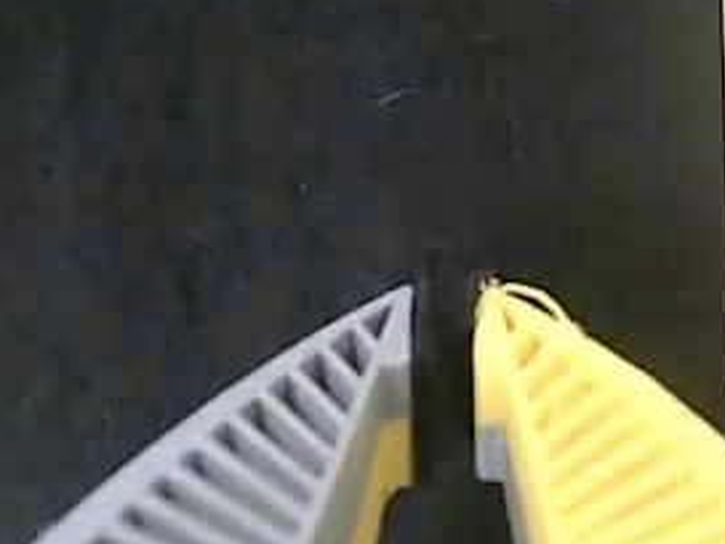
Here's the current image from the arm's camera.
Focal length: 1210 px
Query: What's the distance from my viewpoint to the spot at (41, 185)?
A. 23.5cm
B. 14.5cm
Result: B.
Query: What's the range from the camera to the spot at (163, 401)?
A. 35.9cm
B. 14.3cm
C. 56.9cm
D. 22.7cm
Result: B.
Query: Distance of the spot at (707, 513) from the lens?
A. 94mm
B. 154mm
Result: A.
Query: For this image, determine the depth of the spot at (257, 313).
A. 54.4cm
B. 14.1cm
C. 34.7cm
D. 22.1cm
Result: B.
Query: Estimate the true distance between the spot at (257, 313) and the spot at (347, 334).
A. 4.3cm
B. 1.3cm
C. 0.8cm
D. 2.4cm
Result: D.
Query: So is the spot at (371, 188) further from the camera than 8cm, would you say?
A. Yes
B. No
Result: A.
